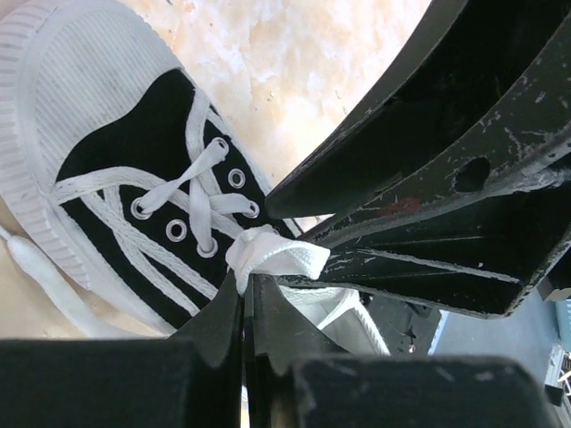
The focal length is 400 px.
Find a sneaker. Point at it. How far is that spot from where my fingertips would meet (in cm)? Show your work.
Where the fingertips would meet: at (251, 274), depth ≈ 14.9 cm
Sneaker: at (131, 182), depth ≈ 15.4 cm
Ahead = object depth − fingertip depth = 15.4 − 14.9 = 0.5 cm
Right of the fingertips ≈ -4.6 cm
Down from the fingertips ≈ -3.4 cm
Straight-line distance = √(ahead² + right² + down²) = √(0.5² + (-4.6)² + (-3.4)²) = 5.7 cm
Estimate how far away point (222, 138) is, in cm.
17.3
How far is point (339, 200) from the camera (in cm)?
15.9
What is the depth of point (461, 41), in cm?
10.9
